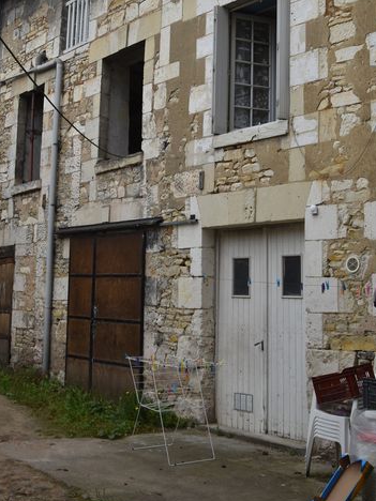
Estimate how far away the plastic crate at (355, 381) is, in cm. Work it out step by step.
Edge pixels: (347, 367), (359, 397)
Real size ≈ 23.6 cm
Apparent size = √((359 − 347)² + (397 − 367)²) = 32 px
Focal length ≈ 730 px
Distance from the camera = focal length × real size ÷ apparent size = 730 × 23.6 ÷ 32 = 538.4 cm
